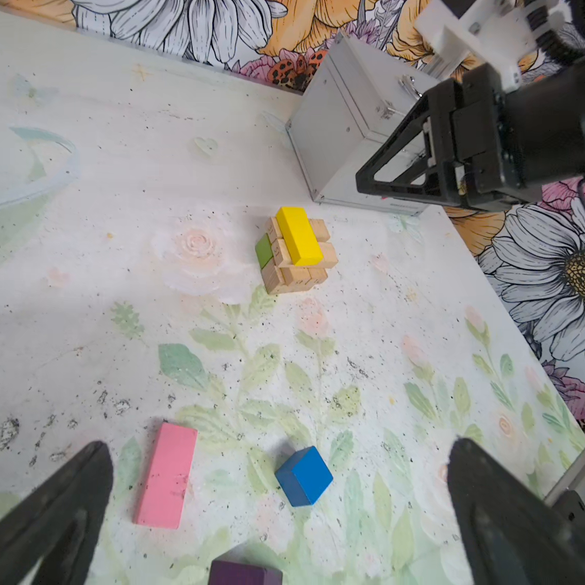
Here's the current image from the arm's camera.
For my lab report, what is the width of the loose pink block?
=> About 30 mm.
